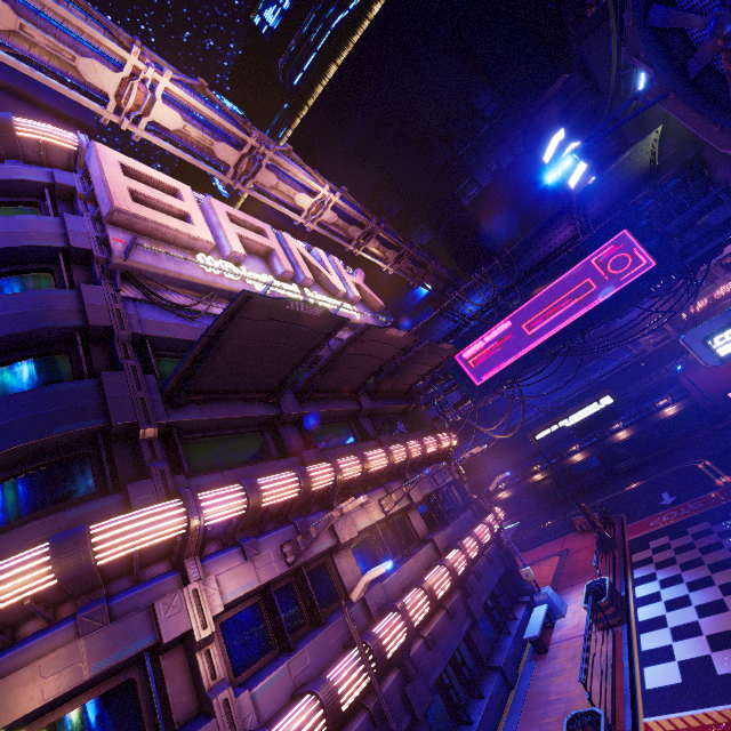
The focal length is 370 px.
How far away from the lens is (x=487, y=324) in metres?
24.4

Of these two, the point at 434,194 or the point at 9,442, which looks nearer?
the point at 9,442

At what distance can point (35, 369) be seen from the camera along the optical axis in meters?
9.28

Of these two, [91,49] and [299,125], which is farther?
[299,125]

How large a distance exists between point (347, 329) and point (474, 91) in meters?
77.2

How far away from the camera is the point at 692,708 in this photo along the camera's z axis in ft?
29.2

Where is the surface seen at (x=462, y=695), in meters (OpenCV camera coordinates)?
(3.23, 11.02, 12.22)

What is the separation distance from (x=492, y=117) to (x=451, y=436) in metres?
74.4

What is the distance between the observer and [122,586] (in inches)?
288

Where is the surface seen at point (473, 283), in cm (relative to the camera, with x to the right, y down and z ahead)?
(620, -469, 2100)

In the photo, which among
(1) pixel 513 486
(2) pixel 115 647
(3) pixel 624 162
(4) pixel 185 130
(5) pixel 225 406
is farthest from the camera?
(1) pixel 513 486

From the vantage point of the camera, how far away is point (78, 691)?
6.34m

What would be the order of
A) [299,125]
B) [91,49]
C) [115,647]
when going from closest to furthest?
[115,647] < [91,49] < [299,125]

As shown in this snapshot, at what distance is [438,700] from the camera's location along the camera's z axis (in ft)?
37.4

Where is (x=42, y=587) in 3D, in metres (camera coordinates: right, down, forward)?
(-5.60, 3.86, 6.34)

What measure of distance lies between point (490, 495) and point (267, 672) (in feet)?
146

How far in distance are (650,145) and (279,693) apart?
83.1 feet

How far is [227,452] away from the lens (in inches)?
448

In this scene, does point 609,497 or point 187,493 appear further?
point 609,497

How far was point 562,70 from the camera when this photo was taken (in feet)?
216

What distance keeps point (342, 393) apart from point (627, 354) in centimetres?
3616

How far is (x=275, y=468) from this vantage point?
11.4 metres

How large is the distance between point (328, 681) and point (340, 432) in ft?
30.2
